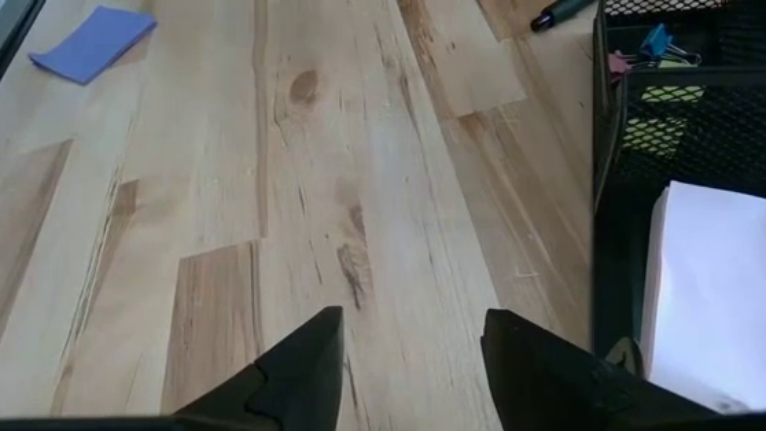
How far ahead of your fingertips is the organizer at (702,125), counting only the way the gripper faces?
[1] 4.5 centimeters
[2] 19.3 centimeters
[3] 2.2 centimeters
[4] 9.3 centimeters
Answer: [1]
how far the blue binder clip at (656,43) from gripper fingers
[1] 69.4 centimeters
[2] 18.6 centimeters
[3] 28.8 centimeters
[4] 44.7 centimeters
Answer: [2]
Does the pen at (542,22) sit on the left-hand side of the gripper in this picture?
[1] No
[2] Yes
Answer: [1]
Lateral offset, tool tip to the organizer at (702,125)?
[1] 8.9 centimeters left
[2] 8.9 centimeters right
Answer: [2]
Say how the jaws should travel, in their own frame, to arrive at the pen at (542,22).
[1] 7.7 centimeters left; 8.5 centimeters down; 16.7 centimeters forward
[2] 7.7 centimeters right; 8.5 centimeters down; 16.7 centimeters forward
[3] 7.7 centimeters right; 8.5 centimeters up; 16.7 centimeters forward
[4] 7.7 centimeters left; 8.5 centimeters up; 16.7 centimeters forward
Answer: [3]
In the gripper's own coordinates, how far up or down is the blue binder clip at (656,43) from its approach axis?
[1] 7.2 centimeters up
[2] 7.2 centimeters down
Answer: [1]
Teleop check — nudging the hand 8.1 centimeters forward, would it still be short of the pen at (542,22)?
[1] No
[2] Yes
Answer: [2]
